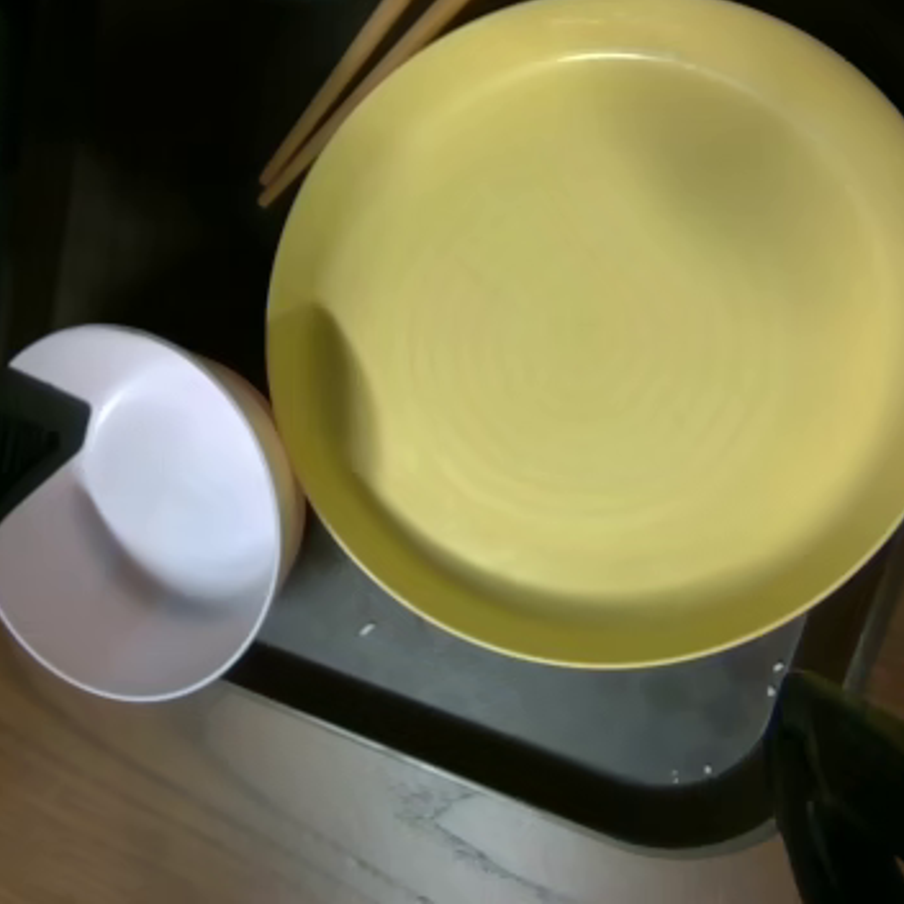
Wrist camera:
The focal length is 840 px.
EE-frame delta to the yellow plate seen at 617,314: 79 mm right, 3 mm up and 164 mm forward
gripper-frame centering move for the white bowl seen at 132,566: 81 mm left and 102 mm down
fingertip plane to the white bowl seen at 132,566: 191 mm
